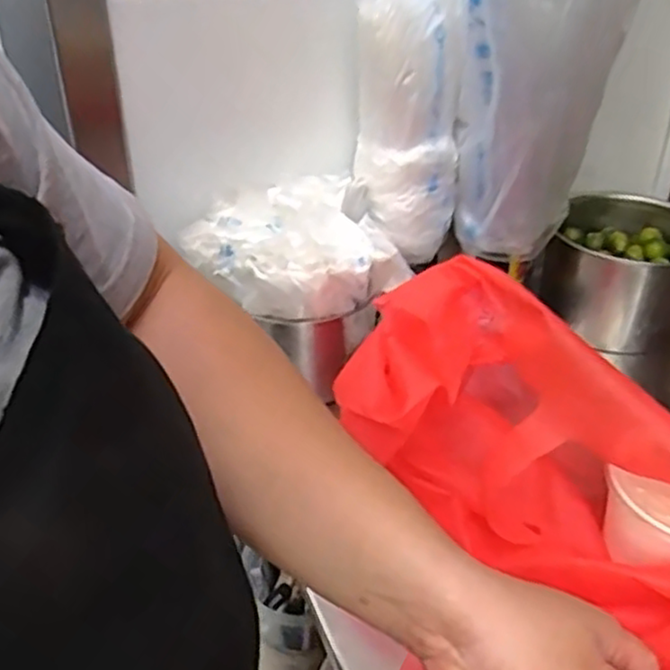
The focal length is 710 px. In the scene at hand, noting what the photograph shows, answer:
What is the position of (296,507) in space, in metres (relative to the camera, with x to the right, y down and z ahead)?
(-0.018, 0.082, 0.339)

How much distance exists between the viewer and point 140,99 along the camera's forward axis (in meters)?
0.71

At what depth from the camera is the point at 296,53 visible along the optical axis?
63.7cm

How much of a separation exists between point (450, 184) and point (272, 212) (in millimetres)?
175

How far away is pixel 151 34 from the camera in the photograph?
67.8 cm

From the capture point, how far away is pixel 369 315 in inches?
25.45

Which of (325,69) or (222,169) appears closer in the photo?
(325,69)

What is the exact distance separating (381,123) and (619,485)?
0.36 m

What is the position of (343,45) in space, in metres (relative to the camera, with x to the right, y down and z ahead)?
(0.008, -0.249, 0.602)

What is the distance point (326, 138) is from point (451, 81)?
0.426 ft

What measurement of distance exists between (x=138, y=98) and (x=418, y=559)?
0.56m

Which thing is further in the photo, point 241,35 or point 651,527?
point 241,35

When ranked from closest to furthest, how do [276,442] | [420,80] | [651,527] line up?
[276,442] < [651,527] < [420,80]

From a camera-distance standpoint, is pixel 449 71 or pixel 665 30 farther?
pixel 665 30

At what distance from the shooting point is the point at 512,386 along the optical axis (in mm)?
629

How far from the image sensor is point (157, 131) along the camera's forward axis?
719mm

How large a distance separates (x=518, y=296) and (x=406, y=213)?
181mm

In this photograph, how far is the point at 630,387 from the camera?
44.1cm

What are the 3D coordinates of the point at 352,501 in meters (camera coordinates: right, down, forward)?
(0.009, 0.078, 0.335)

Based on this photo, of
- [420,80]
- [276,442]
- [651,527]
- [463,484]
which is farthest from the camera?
[420,80]

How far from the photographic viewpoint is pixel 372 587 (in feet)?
1.08

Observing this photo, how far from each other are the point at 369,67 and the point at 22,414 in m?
0.50

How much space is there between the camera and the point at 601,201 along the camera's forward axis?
81.8cm
